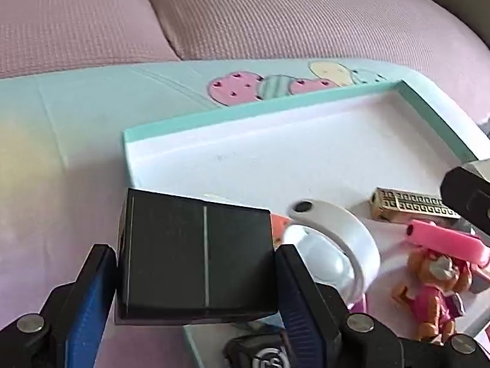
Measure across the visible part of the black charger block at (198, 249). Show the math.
True size: about 3.9 cm
Edges: (196, 323), (200, 199)
Size in pixels = sqrt((200 - 196)^2 + (323 - 199)^2) = 124 px
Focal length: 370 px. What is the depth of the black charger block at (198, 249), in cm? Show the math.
Distance = focal length * true size / size in pixels = 370 * 3.9 / 124 = 11.6 cm
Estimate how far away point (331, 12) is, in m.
0.520
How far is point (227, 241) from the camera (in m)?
0.115
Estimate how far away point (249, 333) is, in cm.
19.0
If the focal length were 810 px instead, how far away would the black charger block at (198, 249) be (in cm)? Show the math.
Distance = focal length * true size / size in pixels = 810 * 3.9 / 124 = 25.5 cm
